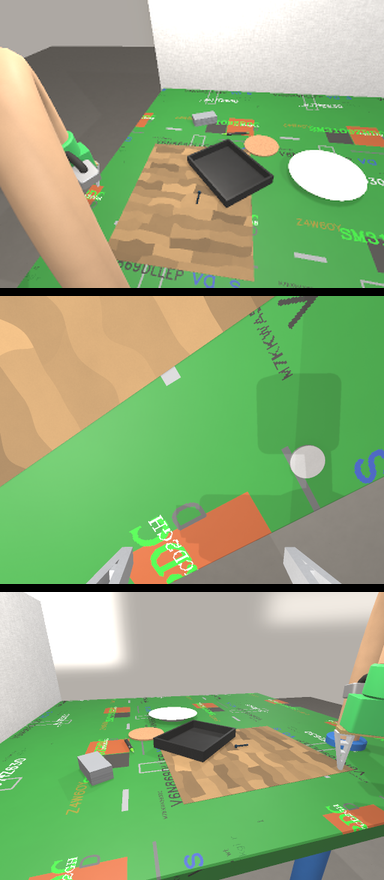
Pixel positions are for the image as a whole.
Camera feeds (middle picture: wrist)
**What's the spatial distance between the coin at (307, 461) and point (372, 397)?
a. 23.0 cm b. 5.2 cm c. 10.9 cm**
b

**the depth at the coin at (307, 461)?
a. 24.5 cm b. 15.8 cm**
b

**Please estimate how far point (323, 359) lies from point (41, 518).
a. 90.5 cm b. 20.0 cm c. 42.5 cm d. 9.4 cm**
b

**Between point (214, 545) and point (289, 364), which is at greater depth?
a. point (214, 545) b. point (289, 364)**
a

**What's the camera's distance to point (231, 434)?
a. 5.2 cm b. 3.0 cm c. 15.6 cm d. 9.0 cm**
c

**Does the gap between the lens and point (323, 359) exceed 23 cm?
a. Yes b. No**
b

**Using depth, how far is point (289, 364) from point (171, 383)?
a. 4.0 cm b. 6.8 cm**
b

